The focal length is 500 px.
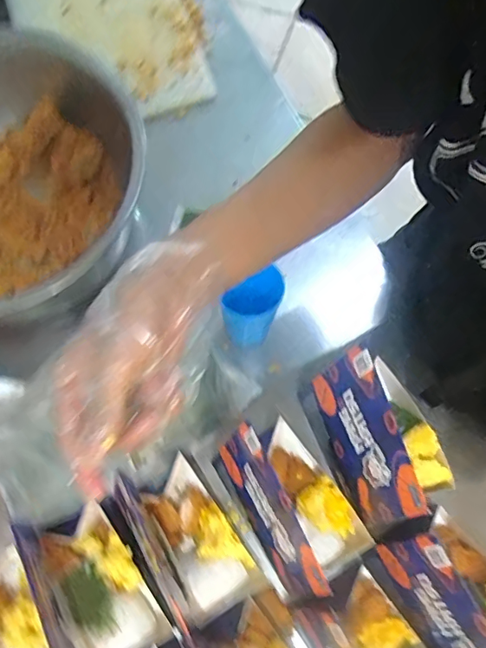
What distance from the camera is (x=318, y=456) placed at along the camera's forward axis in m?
0.612

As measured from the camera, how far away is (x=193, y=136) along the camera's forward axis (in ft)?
2.438

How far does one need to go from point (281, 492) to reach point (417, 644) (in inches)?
9.88

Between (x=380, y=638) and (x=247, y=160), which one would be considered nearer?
(x=380, y=638)

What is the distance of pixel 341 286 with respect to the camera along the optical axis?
3.213 ft

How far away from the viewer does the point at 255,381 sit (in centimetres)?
64.1

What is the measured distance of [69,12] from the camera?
82.4 centimetres

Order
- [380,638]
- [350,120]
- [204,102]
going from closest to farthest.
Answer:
1. [350,120]
2. [380,638]
3. [204,102]

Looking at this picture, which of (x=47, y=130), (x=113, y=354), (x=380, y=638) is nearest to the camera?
(x=113, y=354)

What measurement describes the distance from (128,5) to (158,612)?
866mm

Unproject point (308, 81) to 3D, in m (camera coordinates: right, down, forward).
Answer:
(0.106, -0.387, 0.933)

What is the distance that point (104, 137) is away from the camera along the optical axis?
722 millimetres

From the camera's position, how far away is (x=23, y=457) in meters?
0.525

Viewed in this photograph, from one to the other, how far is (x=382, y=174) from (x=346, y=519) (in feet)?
1.165

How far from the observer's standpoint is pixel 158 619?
509mm

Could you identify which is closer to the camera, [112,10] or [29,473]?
[29,473]

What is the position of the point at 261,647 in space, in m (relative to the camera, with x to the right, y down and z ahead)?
(0.020, 0.345, 0.481)

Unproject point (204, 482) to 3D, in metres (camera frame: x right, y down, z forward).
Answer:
(-0.048, 0.194, 0.584)

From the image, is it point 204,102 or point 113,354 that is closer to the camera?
point 113,354

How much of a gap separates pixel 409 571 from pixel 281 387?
26.7 cm

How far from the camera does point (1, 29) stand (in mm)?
725

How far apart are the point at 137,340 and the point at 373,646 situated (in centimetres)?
44.3

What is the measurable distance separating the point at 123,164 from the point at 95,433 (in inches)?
19.85
